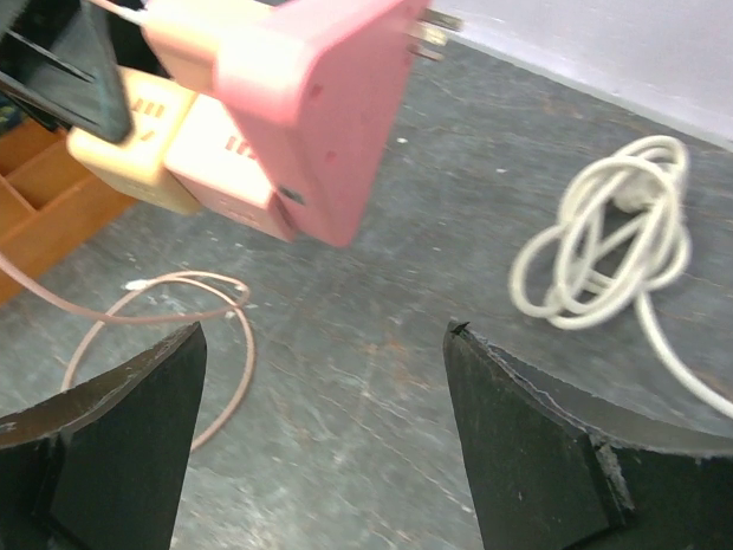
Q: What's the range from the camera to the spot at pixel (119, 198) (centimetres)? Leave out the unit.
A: 47.3
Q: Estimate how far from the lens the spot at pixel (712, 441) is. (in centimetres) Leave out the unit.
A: 7.2
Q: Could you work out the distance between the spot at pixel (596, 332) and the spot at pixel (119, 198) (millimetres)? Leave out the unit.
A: 421
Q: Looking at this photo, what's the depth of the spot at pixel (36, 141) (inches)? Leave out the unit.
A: 21.4
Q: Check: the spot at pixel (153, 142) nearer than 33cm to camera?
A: Yes
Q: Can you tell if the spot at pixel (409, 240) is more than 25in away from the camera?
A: No
